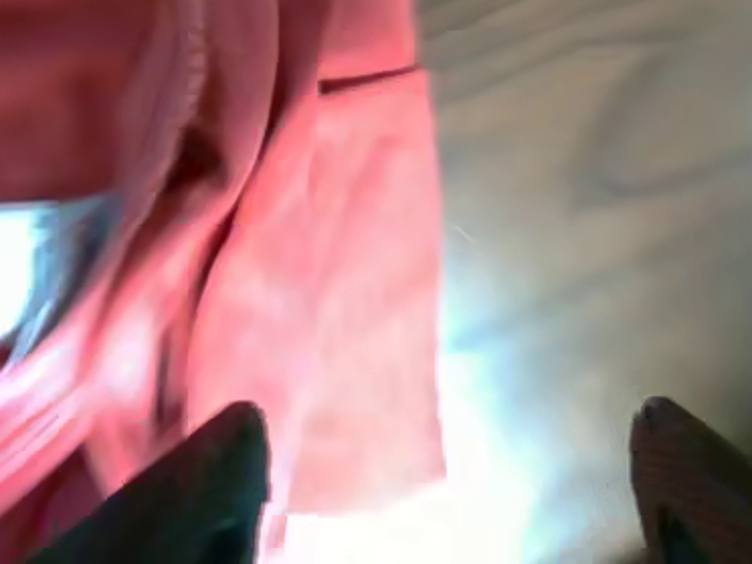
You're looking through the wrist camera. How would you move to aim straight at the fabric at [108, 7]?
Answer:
Left 3.2 inches; up 1.8 inches
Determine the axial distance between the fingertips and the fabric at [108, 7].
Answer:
3.6 inches
